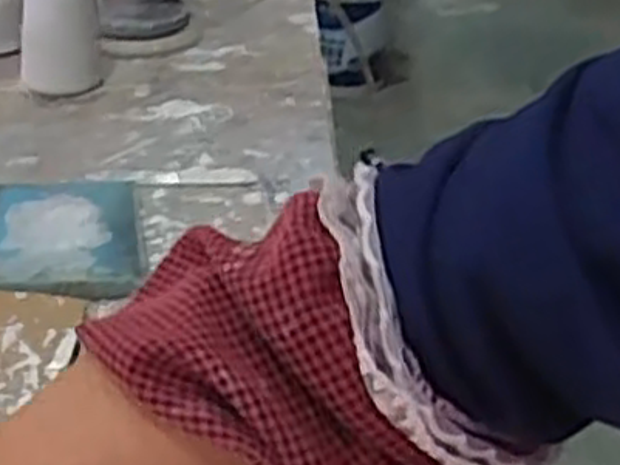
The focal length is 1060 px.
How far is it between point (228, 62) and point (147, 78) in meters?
0.08

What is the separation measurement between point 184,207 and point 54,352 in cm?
18.6

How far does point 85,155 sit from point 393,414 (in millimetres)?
485

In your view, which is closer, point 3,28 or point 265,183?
point 265,183

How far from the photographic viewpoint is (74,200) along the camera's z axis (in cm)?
64.9

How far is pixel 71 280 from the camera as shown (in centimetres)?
57.5

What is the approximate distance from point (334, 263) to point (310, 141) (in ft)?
1.57

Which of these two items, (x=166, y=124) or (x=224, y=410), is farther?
(x=166, y=124)

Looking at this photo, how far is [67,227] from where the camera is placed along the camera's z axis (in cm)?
61.5

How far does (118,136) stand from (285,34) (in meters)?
0.24

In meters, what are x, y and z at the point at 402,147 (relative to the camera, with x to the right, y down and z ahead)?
(0.234, -0.225, 2.865)

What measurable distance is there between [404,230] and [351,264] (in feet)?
0.06

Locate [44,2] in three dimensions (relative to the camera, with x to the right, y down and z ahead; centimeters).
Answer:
(-20.3, -17.7, 78.7)

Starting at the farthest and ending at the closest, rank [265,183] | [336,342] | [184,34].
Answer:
[184,34] > [265,183] > [336,342]

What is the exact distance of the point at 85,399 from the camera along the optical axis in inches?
12.08

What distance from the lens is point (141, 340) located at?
0.989 ft

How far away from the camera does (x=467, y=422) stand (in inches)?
11.73

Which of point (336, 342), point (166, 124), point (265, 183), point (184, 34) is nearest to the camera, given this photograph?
point (336, 342)

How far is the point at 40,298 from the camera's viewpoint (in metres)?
0.56

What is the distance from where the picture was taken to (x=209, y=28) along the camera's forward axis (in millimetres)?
956

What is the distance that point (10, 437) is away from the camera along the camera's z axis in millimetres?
297

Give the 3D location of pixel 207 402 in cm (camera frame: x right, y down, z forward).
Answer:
(-2.9, 4.7, 29.8)
